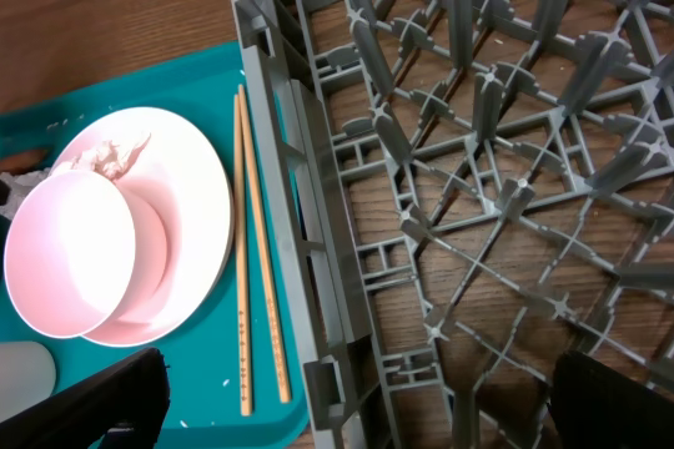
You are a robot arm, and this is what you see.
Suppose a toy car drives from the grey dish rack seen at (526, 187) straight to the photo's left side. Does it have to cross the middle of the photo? yes
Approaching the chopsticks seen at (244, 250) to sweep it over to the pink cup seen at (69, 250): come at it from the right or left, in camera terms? right
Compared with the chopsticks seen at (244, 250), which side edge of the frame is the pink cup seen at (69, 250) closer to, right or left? left
